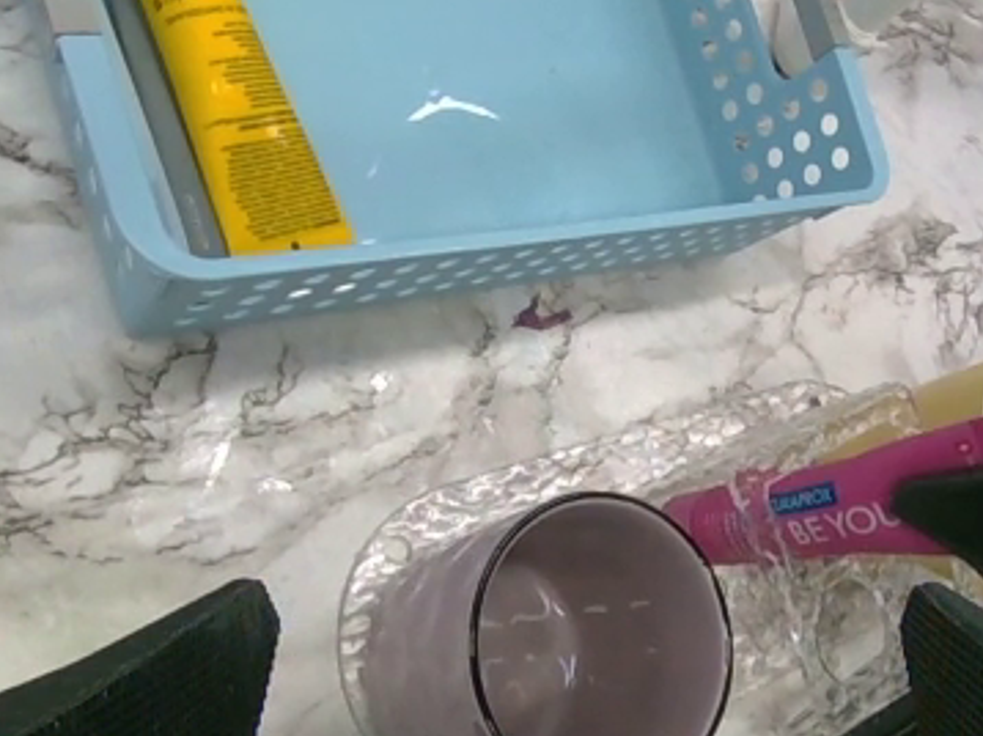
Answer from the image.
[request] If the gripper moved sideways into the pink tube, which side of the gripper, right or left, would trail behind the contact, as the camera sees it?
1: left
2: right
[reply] 1
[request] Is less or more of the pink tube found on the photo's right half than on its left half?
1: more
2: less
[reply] 1
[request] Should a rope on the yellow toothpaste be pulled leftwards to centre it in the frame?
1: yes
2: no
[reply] 2
